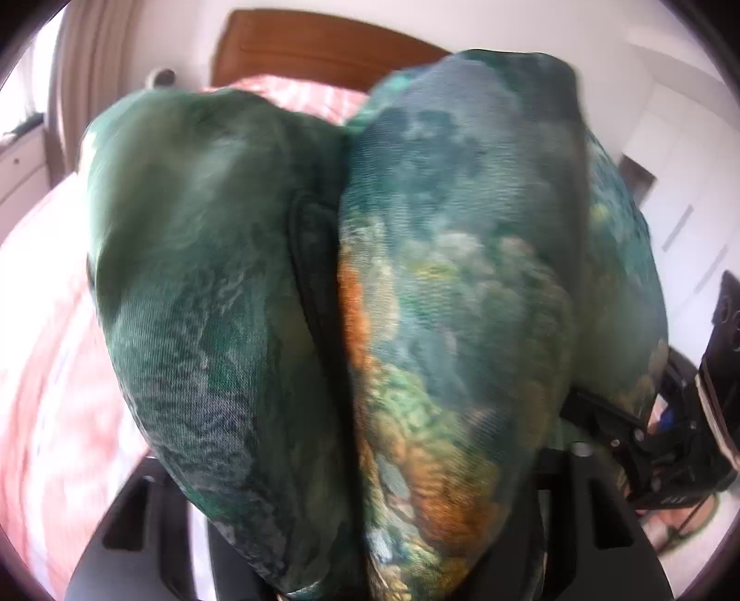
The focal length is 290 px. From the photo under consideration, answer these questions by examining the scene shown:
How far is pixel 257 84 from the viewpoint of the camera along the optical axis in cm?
98.5

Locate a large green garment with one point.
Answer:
(416,287)

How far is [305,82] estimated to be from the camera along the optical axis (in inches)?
41.04

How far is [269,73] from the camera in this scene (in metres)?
1.030

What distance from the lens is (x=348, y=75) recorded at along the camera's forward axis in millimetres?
1098
